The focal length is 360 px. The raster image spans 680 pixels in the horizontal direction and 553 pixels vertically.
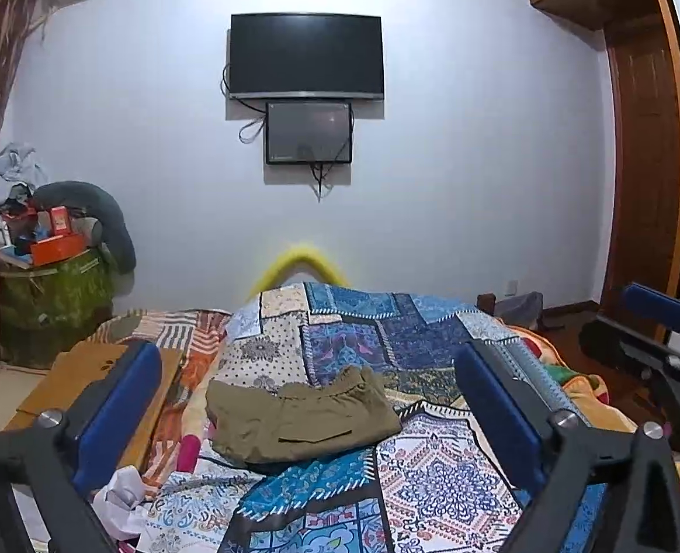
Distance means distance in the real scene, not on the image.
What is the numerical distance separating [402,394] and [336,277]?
121.4 centimetres

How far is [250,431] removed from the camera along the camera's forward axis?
54.9cm

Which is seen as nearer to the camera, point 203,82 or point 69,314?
point 69,314

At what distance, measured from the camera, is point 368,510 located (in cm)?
36.0

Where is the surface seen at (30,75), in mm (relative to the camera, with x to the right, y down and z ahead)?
(-1717, -1084, 1192)

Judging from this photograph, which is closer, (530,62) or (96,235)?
(96,235)

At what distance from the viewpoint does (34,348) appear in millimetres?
1203

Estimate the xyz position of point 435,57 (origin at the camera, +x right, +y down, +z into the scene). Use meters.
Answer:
(0.526, -1.116, 1.570)

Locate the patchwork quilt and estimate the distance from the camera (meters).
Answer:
(440, 496), 0.379 meters

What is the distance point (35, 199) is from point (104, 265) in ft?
1.648

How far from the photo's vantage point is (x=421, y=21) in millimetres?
1497

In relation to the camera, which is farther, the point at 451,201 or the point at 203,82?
the point at 451,201

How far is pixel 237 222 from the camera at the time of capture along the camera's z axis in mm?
1663

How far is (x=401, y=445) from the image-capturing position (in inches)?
18.95

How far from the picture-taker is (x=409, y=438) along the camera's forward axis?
1.615 ft

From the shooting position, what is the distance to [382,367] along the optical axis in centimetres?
80.4

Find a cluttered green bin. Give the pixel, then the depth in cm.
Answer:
(55,297), 115.2 cm

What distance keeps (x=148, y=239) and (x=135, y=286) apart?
274mm

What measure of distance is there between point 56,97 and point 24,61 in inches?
16.40
